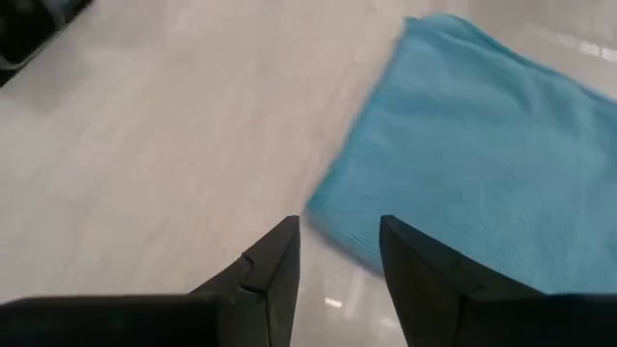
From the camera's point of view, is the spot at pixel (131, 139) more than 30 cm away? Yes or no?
no

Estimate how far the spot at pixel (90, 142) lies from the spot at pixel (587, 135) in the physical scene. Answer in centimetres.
~33.1 cm

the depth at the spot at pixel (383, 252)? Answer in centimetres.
~9.8 cm

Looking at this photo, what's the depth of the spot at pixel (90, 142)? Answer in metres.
~0.158 m

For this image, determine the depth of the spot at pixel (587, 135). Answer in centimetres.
~23.2 cm

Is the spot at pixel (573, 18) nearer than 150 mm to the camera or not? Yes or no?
no

